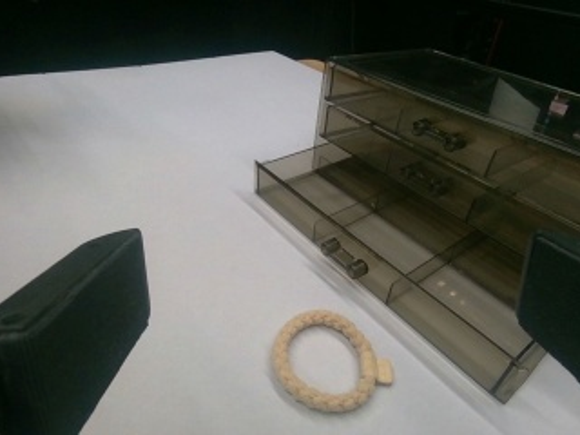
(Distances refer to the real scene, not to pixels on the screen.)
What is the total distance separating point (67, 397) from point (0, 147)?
38.5cm

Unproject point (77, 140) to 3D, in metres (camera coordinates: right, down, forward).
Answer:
(-0.207, -0.075, 0.381)

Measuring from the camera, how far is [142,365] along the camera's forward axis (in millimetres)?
194

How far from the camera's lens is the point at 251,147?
1.327 feet

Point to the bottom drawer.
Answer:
(396,263)

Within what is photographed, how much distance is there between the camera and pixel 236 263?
26.0cm

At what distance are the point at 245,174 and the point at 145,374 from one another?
0.671 feet

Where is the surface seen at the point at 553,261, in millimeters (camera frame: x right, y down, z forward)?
(52, 9, 78)

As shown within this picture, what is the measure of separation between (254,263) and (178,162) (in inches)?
6.04

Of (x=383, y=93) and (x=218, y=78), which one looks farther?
(x=218, y=78)

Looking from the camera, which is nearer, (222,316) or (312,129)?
(222,316)

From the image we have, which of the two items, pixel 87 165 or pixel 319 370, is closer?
pixel 319 370

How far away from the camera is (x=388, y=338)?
0.222m

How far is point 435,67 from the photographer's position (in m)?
0.343

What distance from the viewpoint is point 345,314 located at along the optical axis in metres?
0.233

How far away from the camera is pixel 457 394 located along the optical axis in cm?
19.6

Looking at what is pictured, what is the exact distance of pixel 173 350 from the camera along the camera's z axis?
0.202m
